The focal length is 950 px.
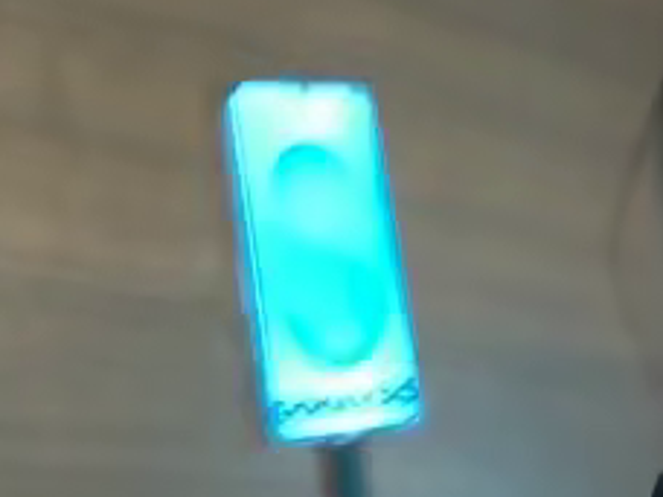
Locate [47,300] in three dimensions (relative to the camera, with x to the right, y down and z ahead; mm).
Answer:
(-104, 19, 335)

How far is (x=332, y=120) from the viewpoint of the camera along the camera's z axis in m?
0.41

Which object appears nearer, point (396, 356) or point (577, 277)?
point (396, 356)

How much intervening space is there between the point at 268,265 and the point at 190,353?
0.05 m

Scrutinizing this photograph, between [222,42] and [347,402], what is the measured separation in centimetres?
15.9

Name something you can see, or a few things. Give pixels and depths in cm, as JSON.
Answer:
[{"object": "phone", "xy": [324, 257], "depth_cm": 39.4}]

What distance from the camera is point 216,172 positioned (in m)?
0.38

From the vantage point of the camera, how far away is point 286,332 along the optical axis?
378 millimetres

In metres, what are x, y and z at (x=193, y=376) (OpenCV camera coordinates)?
(-0.054, 0.049, 0.360)

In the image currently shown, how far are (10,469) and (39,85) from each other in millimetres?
144

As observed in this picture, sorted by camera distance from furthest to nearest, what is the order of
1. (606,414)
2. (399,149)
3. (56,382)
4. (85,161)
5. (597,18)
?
(597,18) → (606,414) → (399,149) → (85,161) → (56,382)

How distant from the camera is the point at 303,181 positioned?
396 millimetres

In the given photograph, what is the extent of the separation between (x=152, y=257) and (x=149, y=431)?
0.216 feet

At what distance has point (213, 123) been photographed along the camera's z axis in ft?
1.28

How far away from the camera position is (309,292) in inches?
15.23

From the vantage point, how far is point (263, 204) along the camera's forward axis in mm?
385

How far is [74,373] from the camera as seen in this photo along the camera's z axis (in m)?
0.34

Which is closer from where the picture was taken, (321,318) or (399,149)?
(321,318)
